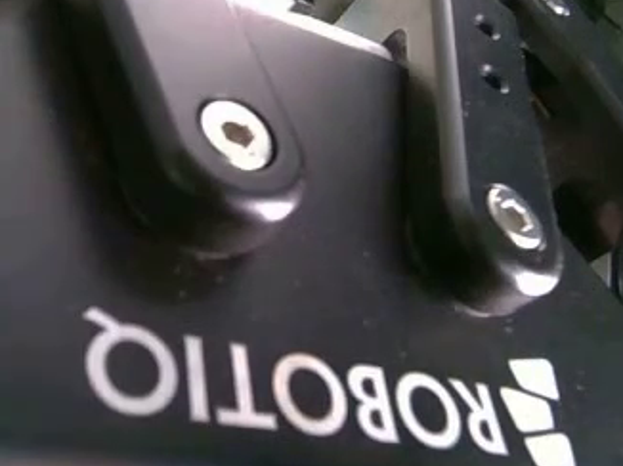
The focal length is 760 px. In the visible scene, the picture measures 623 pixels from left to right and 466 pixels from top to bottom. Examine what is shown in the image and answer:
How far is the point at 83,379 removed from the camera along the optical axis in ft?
0.201

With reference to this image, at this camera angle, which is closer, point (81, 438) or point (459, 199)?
point (81, 438)

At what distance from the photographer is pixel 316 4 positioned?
0.150 m

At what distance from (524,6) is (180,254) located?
3.82 inches

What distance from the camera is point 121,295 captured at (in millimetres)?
67

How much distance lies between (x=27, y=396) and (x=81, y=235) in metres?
0.017

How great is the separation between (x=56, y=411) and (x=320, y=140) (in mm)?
48

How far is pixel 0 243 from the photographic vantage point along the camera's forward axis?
0.208 ft

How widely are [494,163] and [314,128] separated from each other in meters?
0.023

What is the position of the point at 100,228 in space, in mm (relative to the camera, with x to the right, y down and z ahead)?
(-20, 0, 70)

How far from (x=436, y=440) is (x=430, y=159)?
35 mm

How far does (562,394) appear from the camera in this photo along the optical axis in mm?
95

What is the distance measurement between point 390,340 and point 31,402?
0.130ft

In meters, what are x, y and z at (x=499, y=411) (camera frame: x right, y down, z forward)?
(0.020, 0.019, 0.087)

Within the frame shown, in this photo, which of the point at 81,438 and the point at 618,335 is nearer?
the point at 81,438

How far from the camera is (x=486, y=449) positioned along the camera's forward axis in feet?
0.271

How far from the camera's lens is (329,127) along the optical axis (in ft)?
0.314

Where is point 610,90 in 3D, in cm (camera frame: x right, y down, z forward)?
(4.9, -2.4, 13.5)

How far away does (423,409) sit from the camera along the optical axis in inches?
3.18

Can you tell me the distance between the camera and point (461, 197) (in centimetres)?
9.2

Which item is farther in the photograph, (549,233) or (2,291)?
(549,233)

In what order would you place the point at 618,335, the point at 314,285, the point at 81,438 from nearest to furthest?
the point at 81,438, the point at 314,285, the point at 618,335

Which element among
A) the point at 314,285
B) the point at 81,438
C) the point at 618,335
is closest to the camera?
the point at 81,438
